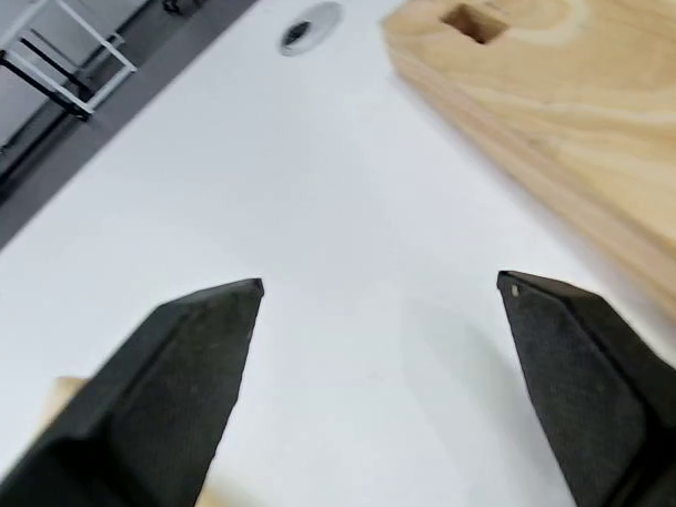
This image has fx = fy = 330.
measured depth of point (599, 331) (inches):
2
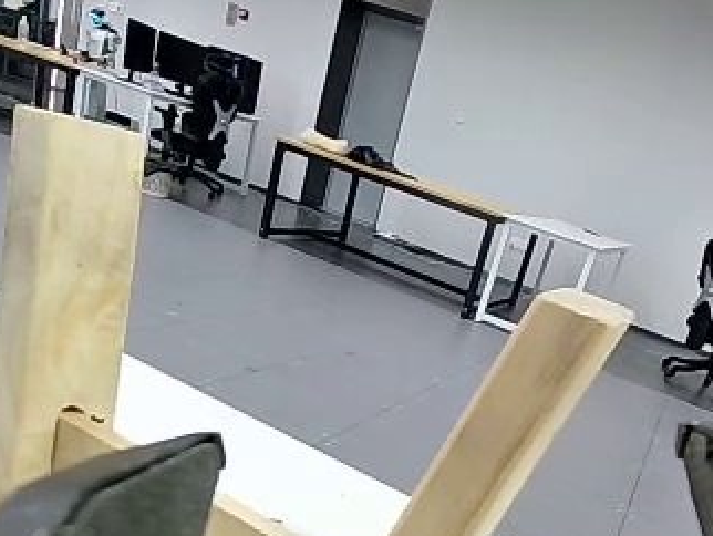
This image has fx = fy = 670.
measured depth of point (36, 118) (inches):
9
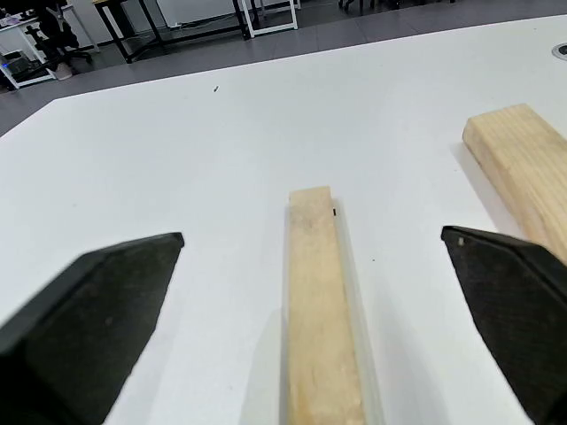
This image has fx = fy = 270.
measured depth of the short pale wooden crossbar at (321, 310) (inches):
5
